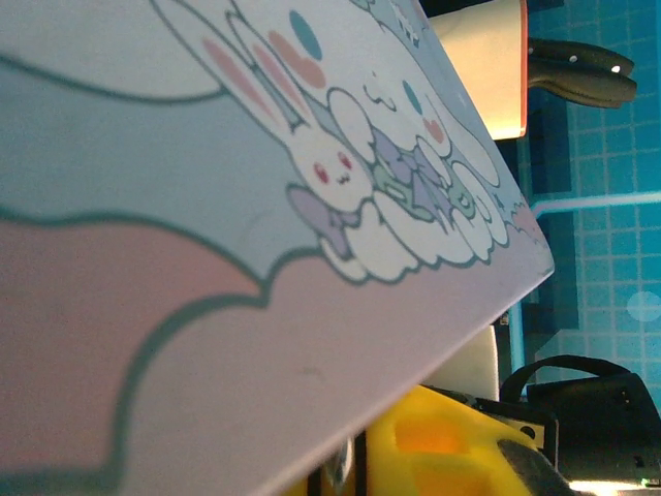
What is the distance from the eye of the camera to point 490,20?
362 millimetres

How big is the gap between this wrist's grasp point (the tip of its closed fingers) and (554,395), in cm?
18.5

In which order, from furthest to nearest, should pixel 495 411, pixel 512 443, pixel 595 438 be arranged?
pixel 595 438, pixel 495 411, pixel 512 443

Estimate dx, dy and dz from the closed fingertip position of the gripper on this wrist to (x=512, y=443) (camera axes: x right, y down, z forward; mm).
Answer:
(27, -4, -32)

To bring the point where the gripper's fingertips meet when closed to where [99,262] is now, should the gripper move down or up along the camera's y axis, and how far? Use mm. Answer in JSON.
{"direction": "up", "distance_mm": 33}

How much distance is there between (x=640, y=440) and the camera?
0.641 feet

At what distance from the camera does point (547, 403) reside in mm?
221

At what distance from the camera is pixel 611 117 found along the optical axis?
0.564m

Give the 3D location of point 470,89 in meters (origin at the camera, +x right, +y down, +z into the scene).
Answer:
(0.136, -0.154, 0.390)

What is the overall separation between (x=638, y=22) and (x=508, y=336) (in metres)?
0.475

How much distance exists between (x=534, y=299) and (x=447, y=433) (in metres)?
0.618

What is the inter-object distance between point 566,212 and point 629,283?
0.135m

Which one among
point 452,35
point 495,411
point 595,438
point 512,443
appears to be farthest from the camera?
point 452,35

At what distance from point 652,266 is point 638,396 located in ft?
1.552

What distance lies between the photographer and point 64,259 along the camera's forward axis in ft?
0.101

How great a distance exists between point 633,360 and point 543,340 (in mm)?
122

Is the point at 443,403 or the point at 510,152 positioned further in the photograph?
the point at 510,152

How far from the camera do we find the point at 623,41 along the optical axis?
55.1 centimetres

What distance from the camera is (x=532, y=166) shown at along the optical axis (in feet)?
1.963

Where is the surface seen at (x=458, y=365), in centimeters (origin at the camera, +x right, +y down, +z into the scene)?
(6.1, 5.7, 19.2)

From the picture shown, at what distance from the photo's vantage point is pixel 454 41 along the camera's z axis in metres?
0.375

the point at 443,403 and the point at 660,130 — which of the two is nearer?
the point at 443,403

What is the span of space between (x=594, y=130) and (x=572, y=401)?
50.1 cm

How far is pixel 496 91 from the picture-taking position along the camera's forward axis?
38.4 cm

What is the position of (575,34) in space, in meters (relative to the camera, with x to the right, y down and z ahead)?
(0.350, -0.303, 0.567)

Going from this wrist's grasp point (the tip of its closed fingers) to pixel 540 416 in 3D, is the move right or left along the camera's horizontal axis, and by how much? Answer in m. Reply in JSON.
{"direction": "right", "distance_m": 0.089}

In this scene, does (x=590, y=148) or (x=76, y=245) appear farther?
(x=590, y=148)
